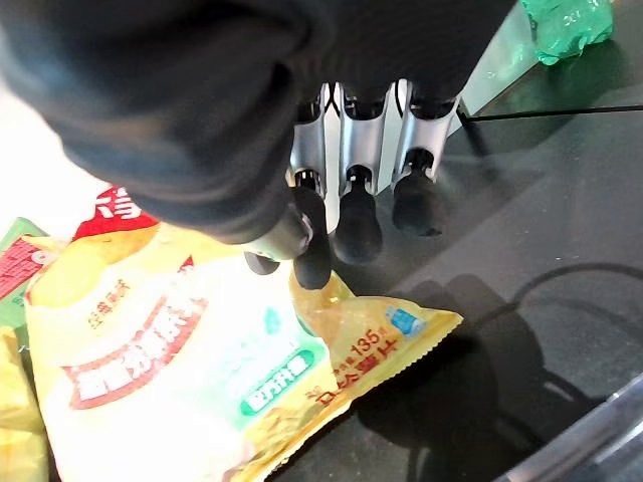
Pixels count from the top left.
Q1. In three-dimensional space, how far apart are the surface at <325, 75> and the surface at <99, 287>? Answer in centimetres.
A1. 15.5

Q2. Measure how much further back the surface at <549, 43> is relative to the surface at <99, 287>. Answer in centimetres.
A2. 15.2

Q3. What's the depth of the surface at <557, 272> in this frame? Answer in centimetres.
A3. 16.1

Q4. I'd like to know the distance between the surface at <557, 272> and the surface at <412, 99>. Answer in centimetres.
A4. 12.2

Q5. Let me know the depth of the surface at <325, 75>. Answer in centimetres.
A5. 6.7

